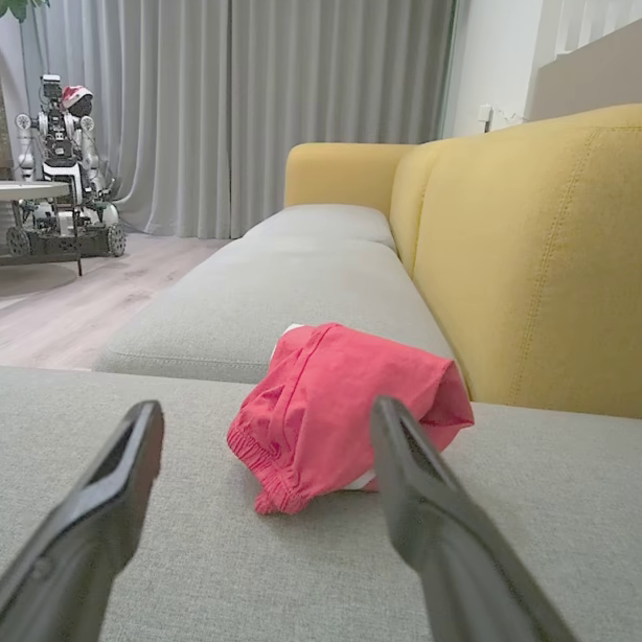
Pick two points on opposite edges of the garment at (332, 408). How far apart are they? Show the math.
True span: about 15.7 cm
Edge pixels: (227, 439), (458, 371)
Apparent span = sqrt((458 - 227)^2 + (439 - 371)^2) = 241 px
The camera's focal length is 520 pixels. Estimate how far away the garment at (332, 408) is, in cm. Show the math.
Distance from the camera = focal length * true span / apparent span = 520 * 15.7 / 241 = 33.9 cm
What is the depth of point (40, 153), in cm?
284.7
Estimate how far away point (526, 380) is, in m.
0.625
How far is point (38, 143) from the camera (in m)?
2.830
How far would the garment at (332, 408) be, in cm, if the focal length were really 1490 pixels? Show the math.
Distance from the camera = focal length * true span / apparent span = 1490 * 15.7 / 241 = 97.1 cm
